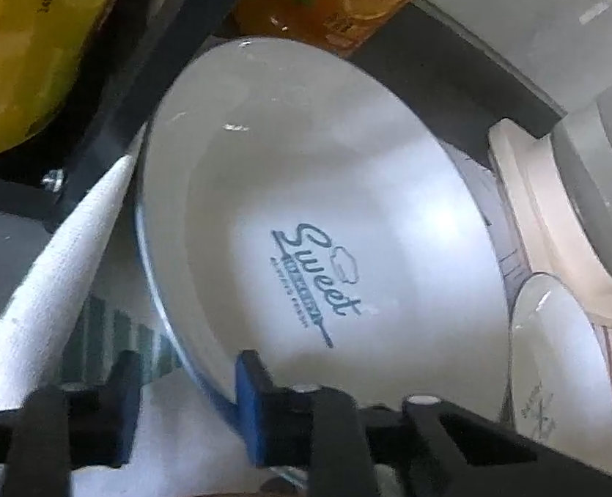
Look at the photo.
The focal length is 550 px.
(1) Length of the straight line joining the point at [403, 249] and the point at [63, 210]? Answer in inches. Just the number.
Solution: 6.9
(2) Estimate the distance from the camera to the point at [2, 435]. Answer in inches. Just the number.
Solution: 3.2
(3) What is the depth value of the point at [63, 210]? Answer in inches. Just the number.
Solution: 6.3
(4) How far back from the point at [235, 199] is the point at [573, 448] along the optical axis? Answer in inches. Just the number.
Solution: 4.9
(5) What depth does the camera see the point at [86, 272] at? Answer in inches. Just the number.
Solution: 5.6
(6) Depth reading at the point at [497, 23]? Answer in inches. Just the number.
Solution: 16.3
(7) I want to know how far the point at [403, 249] is from the camera. Answer in inches. Just the number.
Solution: 11.0
